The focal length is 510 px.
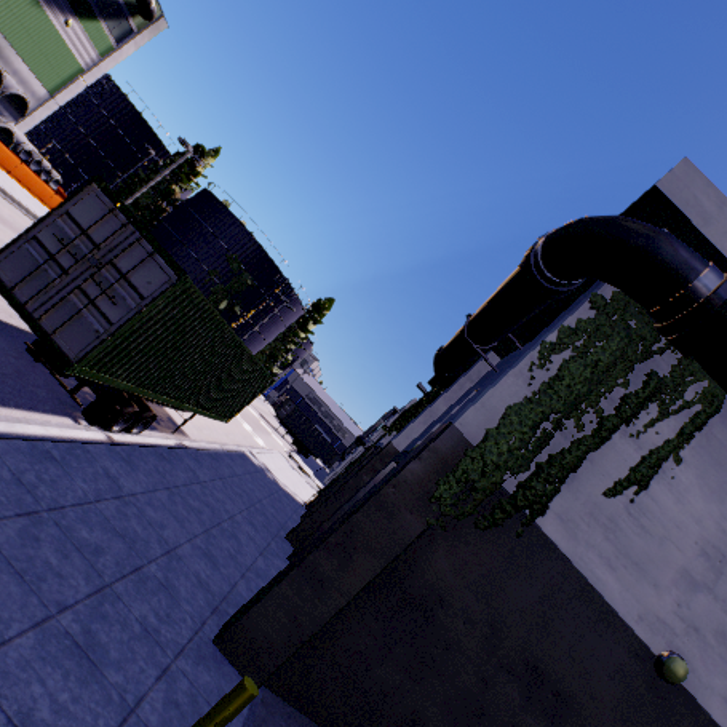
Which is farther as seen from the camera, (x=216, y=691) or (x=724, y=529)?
(x=724, y=529)

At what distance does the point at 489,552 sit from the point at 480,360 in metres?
11.1

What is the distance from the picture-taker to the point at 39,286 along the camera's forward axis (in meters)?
8.28

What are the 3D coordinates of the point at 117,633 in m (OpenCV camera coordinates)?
(-2.83, 3.12, 5.66)

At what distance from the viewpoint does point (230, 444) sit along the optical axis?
23.9 meters

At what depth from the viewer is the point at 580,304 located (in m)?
8.59

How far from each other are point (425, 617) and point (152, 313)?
6730 mm

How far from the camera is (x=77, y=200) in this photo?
8.58 m

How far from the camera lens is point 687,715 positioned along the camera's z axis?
788cm

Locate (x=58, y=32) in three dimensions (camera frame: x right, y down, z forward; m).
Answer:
(-19.71, -21.17, 34.99)

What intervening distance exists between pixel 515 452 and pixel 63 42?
4203 cm

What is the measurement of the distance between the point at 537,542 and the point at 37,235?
31.4 ft

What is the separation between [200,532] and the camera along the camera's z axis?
10559mm

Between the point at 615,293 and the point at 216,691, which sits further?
the point at 615,293

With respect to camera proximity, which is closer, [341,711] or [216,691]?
[216,691]

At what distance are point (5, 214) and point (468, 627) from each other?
2289cm

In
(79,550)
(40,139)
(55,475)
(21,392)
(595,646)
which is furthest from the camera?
(40,139)

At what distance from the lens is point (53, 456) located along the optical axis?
7.75 metres

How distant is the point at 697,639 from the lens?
8110 mm

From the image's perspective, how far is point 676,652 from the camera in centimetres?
806

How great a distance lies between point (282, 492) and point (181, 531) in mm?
15065

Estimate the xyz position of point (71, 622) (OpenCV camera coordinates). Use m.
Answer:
(-3.07, 2.73, 5.18)

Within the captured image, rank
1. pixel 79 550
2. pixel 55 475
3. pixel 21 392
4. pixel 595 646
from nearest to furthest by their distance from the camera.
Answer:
pixel 79 550 → pixel 55 475 → pixel 595 646 → pixel 21 392
